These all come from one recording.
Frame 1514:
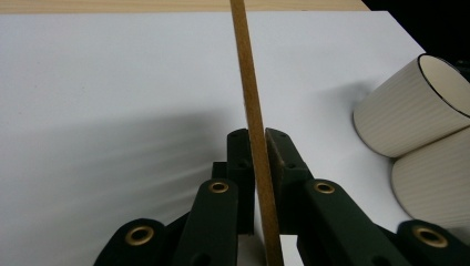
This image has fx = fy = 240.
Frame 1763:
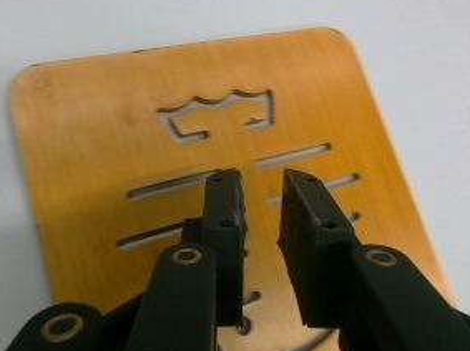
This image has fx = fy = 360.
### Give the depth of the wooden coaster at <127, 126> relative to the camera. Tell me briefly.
Maybe 5.0 inches.

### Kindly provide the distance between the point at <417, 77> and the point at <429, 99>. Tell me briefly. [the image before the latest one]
roughly 1.0 inches

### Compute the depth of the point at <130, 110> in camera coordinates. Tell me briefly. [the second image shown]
About 5.1 inches from the camera.

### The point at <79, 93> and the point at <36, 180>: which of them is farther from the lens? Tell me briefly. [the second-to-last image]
The point at <79, 93> lies farther out.

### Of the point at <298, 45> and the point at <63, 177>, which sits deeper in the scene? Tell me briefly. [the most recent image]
The point at <298, 45> is further away.

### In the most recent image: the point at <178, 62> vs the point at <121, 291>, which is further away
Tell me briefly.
My answer is the point at <178, 62>.

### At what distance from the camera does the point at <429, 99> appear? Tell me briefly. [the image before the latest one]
It's 9.0 inches away.

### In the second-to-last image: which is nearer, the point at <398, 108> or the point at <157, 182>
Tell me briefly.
The point at <157, 182> is closer to the camera.

